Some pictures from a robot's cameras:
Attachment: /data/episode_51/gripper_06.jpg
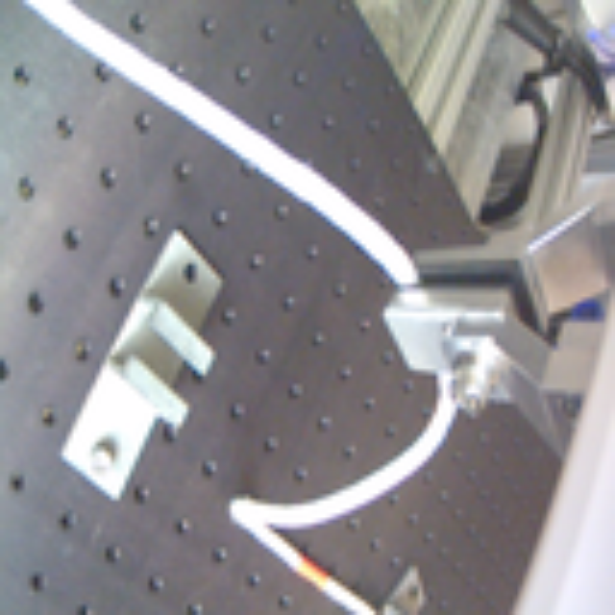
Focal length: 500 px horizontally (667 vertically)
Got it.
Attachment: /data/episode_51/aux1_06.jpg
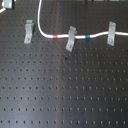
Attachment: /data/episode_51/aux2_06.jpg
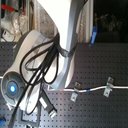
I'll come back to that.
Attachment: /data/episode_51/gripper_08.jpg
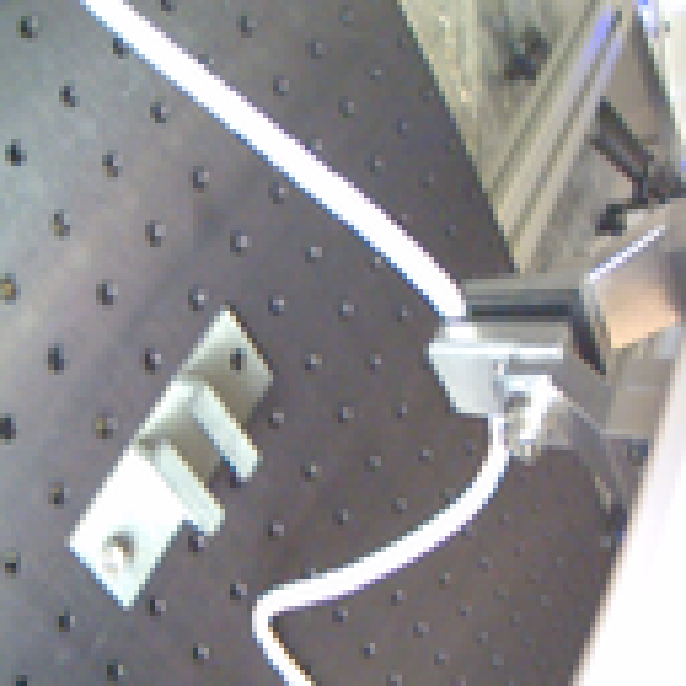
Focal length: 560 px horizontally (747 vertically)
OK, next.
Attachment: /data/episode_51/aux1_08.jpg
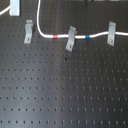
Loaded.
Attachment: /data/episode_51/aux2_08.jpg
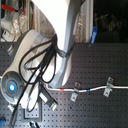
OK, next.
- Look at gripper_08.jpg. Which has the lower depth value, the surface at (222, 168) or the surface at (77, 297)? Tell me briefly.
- The surface at (77, 297) is the nearer one.
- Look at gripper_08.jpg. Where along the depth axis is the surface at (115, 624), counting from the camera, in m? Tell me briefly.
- Approximately 0.188 metres.
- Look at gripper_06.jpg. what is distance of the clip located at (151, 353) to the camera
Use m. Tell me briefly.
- Close to 0.212 metres.
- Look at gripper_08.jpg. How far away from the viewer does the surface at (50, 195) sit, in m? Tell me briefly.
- I'd say 0.175 metres.
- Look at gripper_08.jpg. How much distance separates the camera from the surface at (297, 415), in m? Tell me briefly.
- Somewhere near 0.236 metres.
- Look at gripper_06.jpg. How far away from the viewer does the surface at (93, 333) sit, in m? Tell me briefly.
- The depth is 0.200 metres.
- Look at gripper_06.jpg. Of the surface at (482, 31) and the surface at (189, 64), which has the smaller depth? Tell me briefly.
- The surface at (189, 64) is nearer.
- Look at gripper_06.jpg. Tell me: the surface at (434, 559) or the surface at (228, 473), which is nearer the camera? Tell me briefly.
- The surface at (228, 473) is closer to the camera.
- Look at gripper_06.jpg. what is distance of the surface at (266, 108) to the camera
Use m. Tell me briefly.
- It's 0.249 metres away.
